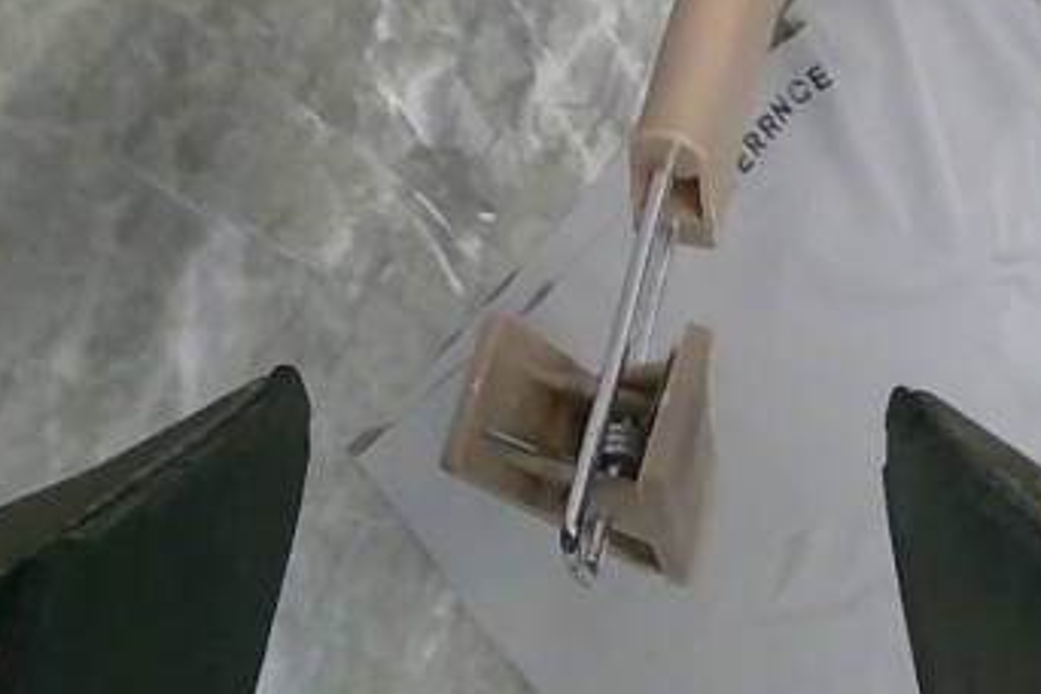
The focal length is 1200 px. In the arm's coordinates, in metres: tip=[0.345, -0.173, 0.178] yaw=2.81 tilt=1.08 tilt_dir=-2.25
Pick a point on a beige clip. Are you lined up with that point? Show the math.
Beige clip: pixel (528, 391)
Going straight down, the gripper lands at: (559, 409)
Offset right in the picture ≈ -0.003 m
Offset up in the picture ≈ 0.002 m
Picture right, in the arm's axes = (cos(yaw), sin(yaw)) = (cos(2.81), sin(2.81)) = (-0.946, 0.326)
Picture up, in the arm's axes = (-sin(yaw), cos(yaw)) = (-0.326, -0.946)
Move = offset right × picture right + offset up × picture up = -0.003 × (-0.946, 0.326) + 0.002 × (-0.326, -0.946) = (0.002, -0.003) m
New position = tip + move = (0.345, -0.173) + (0.002, -0.003) = (0.347, -0.176) m
Distance to move = √(0.002² + (-0.003)²) = 0.004 m
Lined up (within 0.02 m)? 0.004 < 0.02, so yes
